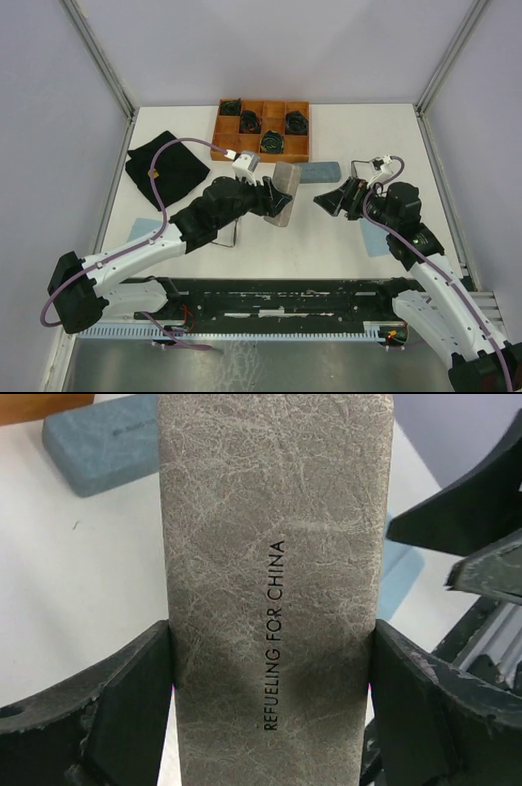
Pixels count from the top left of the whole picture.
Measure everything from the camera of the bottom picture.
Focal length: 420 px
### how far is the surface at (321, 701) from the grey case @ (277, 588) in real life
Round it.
4 cm or so.

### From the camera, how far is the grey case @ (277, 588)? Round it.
It's roughly 12 cm from the lens.

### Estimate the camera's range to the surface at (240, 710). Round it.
I'd say 13 cm.

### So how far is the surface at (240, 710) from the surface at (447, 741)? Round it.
Looks like 7 cm.

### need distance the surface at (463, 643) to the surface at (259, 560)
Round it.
Close to 51 cm.

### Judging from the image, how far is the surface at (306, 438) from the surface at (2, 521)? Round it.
About 31 cm apart.

